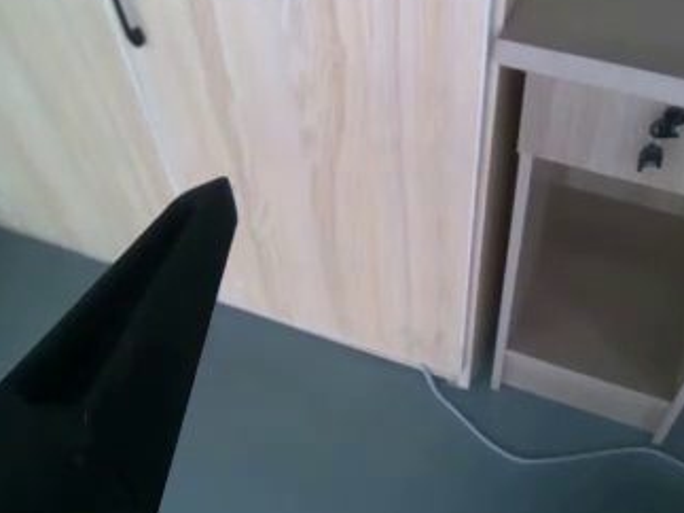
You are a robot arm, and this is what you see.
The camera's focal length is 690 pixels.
* **point (214, 128) depth from viewpoint:** 864 mm
* **d(point (625, 414), point (214, 128)):** 734 mm
* **point (399, 96) or point (369, 450) in front:** point (399, 96)
* **point (646, 193) / point (399, 96) distance:** 638 mm
* **range offset point (28, 323) behind point (625, 414):** 233 mm
* **depth at point (646, 193):** 1142 mm
* **distance from camera to point (674, 221):** 1145 mm
